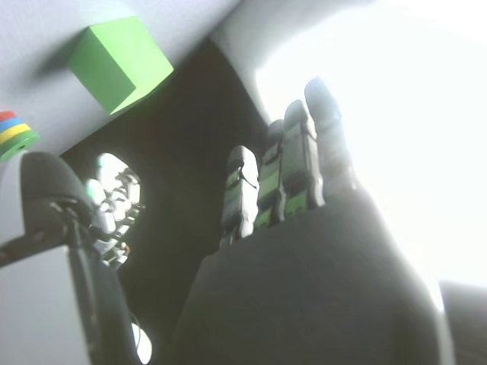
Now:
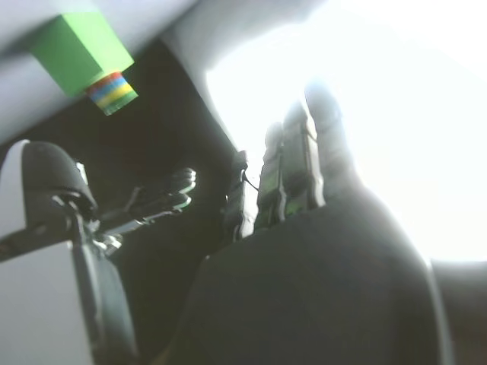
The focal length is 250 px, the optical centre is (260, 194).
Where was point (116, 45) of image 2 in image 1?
[153, 54]
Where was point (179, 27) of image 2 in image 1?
[227, 26]
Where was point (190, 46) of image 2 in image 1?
[239, 44]
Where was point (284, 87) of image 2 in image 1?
[343, 85]
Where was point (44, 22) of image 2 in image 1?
[73, 36]
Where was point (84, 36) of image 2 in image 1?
[116, 47]
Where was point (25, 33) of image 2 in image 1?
[54, 49]
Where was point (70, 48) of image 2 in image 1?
[102, 62]
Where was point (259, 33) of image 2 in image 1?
[315, 24]
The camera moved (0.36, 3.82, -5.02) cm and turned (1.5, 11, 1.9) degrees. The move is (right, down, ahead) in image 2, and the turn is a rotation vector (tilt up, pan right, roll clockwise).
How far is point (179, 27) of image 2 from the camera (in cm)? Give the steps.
In image 1: (227, 26)
Lens distortion: small
With the camera's turn undone = (227, 26) rotated by (-1.5, -11, -1.9) degrees = (172, 30)
Parallax in x = 172 - 179 = -7 px, too small to triangulate
Estimated depth ≈ 54.3 cm
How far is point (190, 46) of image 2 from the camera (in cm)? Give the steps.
In image 1: (239, 44)
Lens distortion: small
With the camera's turn undone = (239, 44) rotated by (-1.5, -11, -1.9) degrees = (185, 49)
Parallax in x = 185 - 190 = -5 px, too small to triangulate
Estimated depth ≈ 56.4 cm
